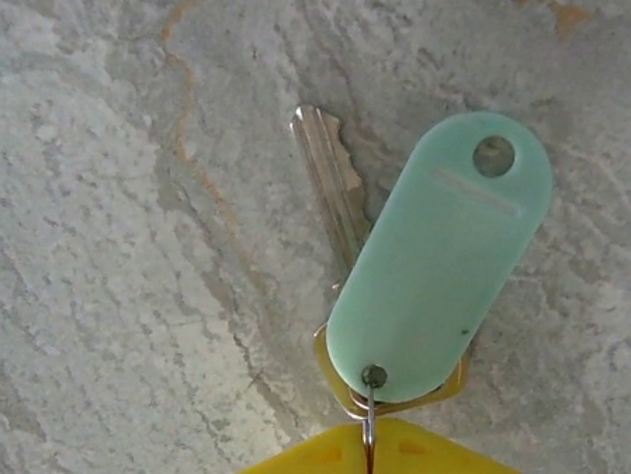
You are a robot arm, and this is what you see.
**Question:** When you look at this photo, can you tell me which of the two, point x=66, y=429 or the keys near x=439, y=258, is positioned farther away from the camera that took it? Tell me briefly.
**Answer:** Point x=66, y=429 is farther.

**Question:** Find the depth of the metal key blade near x=330, y=182. Tell me briefly.
**Answer:** I'd say 8.6cm.

**Question:** Can you tell how far point x=290, y=341 is from the camera? Tell me briefly.
**Answer:** 9.5cm.

**Question:** What depth would a depth sensor at the camera report for point x=246, y=92? Tell me briefly.
**Answer:** Somewhere near 8.4cm.

**Question:** What's the camera's distance to point x=63, y=14? Tell me briefly.
**Answer:** It's about 8.6cm away.

